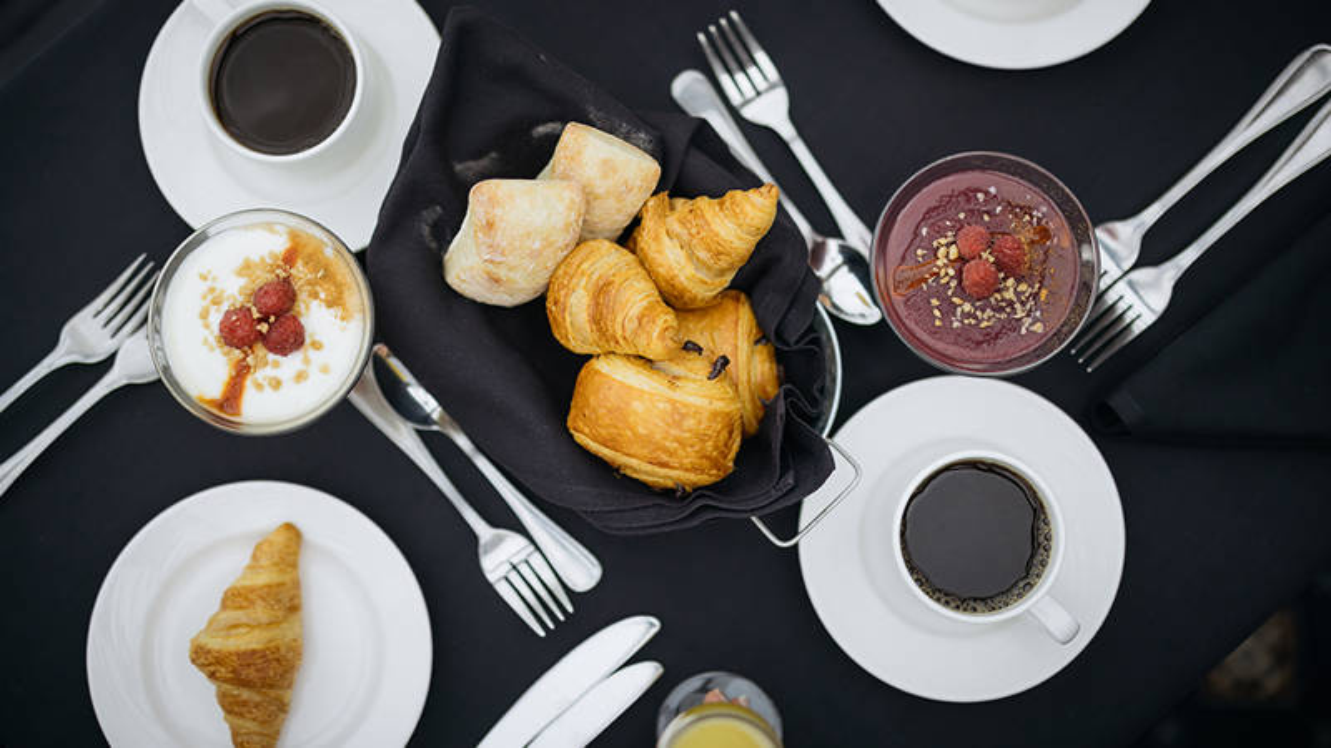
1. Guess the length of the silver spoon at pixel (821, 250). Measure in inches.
6.1 inches.
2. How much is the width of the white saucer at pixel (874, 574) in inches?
6.1 inches.
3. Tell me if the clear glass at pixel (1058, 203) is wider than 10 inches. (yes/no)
No.
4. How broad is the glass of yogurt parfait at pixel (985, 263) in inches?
4.1 inches.
